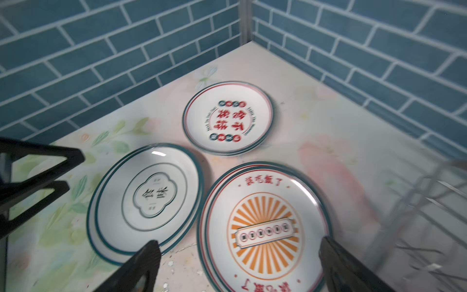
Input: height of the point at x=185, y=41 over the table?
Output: It's 0.055 m up.
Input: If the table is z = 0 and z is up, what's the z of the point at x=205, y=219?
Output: It's 0.029 m up.
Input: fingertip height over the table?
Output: The tips are 0.186 m up.
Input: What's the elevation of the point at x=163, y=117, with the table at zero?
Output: Its height is 0.000 m.
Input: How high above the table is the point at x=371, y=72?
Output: It's 0.055 m up.
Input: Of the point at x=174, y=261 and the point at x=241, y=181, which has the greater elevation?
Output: The point at x=241, y=181 is higher.
